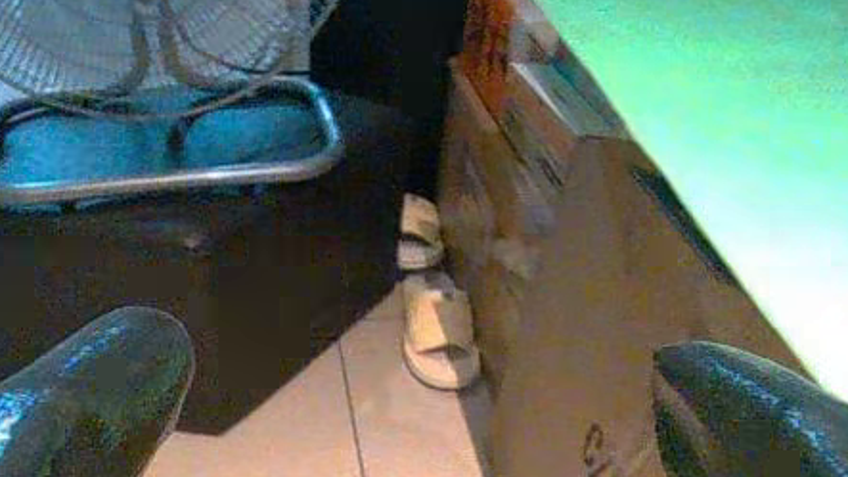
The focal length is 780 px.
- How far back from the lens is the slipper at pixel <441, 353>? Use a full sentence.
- The camera is separated from the slipper at pixel <441, 353> by 101.9 centimeters.
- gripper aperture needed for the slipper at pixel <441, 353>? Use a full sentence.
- The width across the slipper at pixel <441, 353> works out to 8.8 centimeters.
